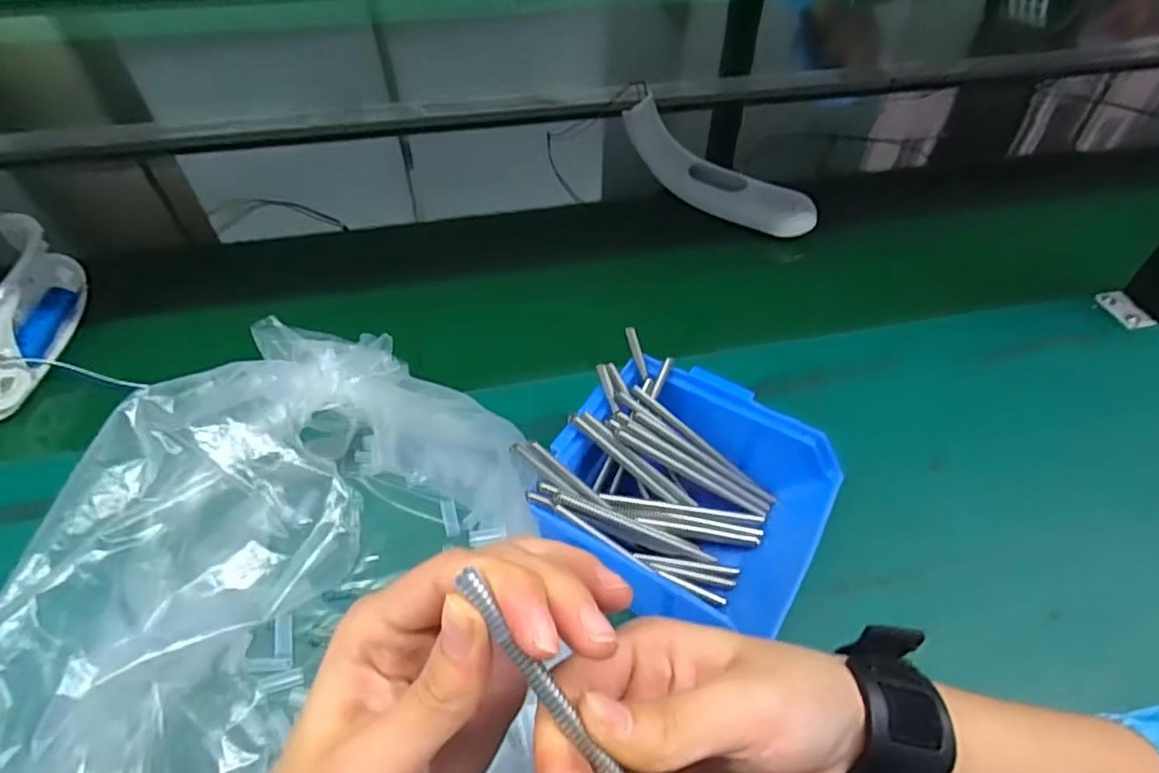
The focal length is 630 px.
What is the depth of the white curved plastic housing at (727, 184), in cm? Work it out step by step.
Edge pixels: (622, 113), (805, 235)
Actual size ≈ 20.3 cm
Apparent size = √((805 - 622)² + (235 - 113)²) = 220 px
Distance from the camera = focal length × actual size / apparent size = 630 × 20.3 / 220 = 58.1 cm
